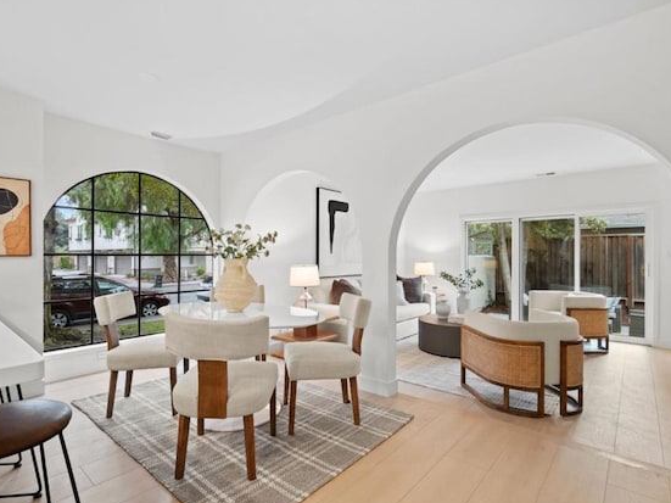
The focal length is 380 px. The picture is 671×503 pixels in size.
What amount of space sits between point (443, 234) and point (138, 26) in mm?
6243

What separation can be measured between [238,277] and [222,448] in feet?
3.81

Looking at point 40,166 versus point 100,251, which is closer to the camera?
point 40,166

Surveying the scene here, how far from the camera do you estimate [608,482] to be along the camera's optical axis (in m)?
2.06

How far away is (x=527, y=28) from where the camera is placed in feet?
7.58

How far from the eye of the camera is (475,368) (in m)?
3.33

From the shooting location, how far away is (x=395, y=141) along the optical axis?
10.7 ft

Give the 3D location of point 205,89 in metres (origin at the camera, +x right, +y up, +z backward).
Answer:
(-1.08, 1.34, -3.10)

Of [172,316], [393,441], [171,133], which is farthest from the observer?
[171,133]

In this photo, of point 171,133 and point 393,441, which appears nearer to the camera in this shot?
point 393,441

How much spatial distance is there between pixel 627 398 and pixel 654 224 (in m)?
3.18

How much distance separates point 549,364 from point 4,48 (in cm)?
449

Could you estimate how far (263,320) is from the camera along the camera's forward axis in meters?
1.96

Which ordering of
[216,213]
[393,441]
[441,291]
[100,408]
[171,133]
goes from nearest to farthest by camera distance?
[393,441] → [100,408] → [171,133] → [216,213] → [441,291]

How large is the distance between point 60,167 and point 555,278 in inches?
277

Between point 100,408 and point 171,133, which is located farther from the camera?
point 171,133

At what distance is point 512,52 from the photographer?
259 cm

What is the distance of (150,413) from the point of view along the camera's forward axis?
2.86 m

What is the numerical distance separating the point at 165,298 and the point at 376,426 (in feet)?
10.7

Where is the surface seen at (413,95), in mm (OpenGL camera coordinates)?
(650, 1303, -3154)

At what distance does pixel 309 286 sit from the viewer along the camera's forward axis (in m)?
4.88

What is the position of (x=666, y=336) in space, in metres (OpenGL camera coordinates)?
(4.57, -1.18, -5.21)

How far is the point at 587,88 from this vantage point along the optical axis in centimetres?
235
